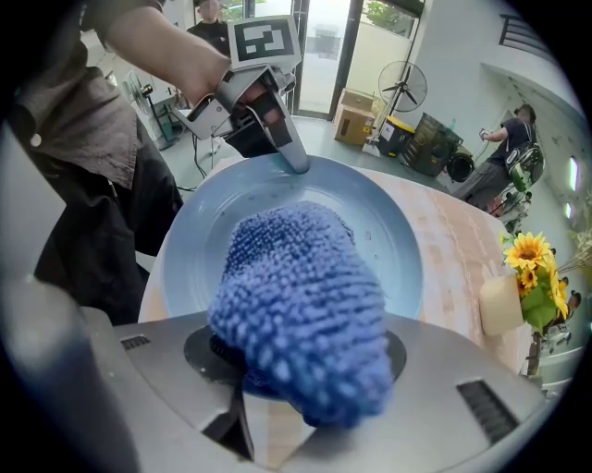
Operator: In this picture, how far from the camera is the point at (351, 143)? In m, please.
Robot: Roughly 1.82 meters
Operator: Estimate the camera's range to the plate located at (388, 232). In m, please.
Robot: Roughly 0.12 meters
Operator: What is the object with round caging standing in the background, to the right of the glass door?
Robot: It is an electric fan.
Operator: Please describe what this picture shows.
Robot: A fisheye view shows a gripper holding a blue textured cloth over a light blue plate on a table, while a person at the left holds another gripper at the plate's far edge and other people are visible in the background.
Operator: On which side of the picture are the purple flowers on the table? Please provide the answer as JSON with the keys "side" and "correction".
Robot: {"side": "right", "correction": "The flowers are yellow, not purple."}
